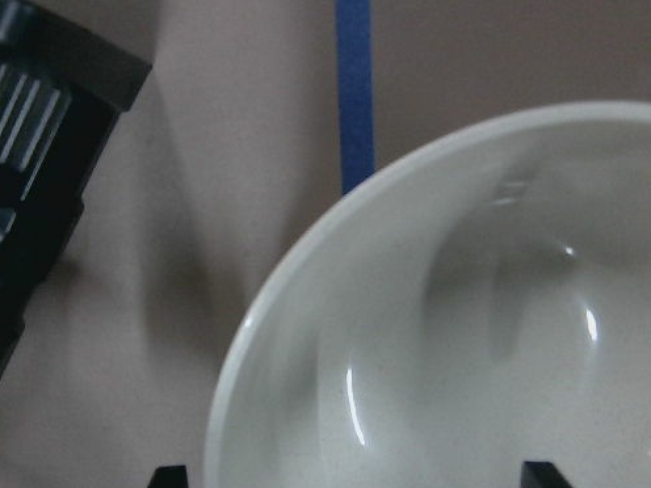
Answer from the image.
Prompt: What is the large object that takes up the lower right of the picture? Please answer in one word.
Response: Bowl

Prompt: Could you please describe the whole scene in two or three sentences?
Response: A smooth, glossy, pale round dish fills much of the right side of the view, resting on a dull greyish-brown surface. A blue strip runs down from the top edge, and a black object with ridges is at the upper left. Small dark tips poke in at the bottom edge, and the picture is a little blurry.

Prompt: Depth to the spot at pixel (323, 25), please.
Response: 18 centimetres.

Prompt: Length of the straight line joining the spot at pixel (164, 139) and the bowl at (470, 340)?
Response: 11 centimetres.

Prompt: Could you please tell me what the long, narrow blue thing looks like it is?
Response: A straight blue strip or line

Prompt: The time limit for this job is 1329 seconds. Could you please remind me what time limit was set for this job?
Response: 1329 seconds

